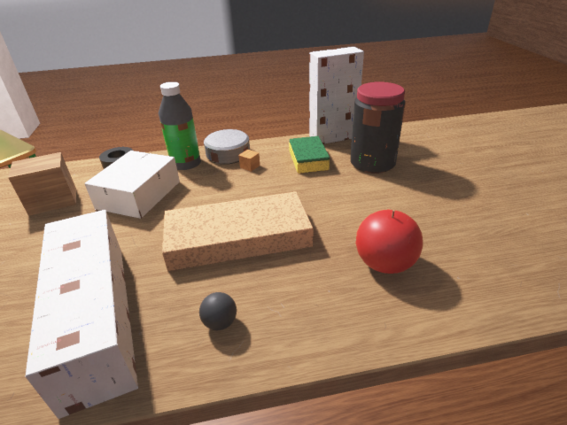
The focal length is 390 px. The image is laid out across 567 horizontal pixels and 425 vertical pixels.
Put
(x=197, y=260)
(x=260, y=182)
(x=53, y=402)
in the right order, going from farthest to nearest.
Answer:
(x=260, y=182) → (x=197, y=260) → (x=53, y=402)

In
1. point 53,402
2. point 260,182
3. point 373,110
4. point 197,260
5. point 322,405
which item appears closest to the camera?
point 53,402

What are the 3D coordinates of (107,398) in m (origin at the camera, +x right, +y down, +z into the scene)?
(-0.162, 0.172, 0.356)

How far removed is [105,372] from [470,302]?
0.381 meters

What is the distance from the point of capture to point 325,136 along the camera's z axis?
757mm

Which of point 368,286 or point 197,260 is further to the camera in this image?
point 197,260

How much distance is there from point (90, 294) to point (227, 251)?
16.9cm

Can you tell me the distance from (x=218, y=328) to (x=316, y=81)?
0.477 meters

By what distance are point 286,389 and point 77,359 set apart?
0.602 feet

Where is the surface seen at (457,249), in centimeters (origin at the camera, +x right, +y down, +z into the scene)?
(22.9, 4.8, 50.6)

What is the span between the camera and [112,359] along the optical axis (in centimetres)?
33.2

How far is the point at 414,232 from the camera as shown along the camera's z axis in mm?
439

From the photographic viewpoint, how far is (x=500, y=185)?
62.4 cm

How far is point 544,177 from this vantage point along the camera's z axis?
0.638 m

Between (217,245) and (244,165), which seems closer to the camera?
(217,245)

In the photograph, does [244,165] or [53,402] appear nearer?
[53,402]

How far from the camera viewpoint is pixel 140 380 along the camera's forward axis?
373mm

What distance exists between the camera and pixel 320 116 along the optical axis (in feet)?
2.389

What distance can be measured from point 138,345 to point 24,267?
226 millimetres

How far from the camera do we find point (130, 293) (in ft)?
1.523

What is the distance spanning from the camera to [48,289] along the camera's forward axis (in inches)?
14.89

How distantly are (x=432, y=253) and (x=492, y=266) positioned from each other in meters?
0.070

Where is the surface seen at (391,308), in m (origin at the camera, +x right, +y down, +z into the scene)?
(0.121, 0.108, 0.432)
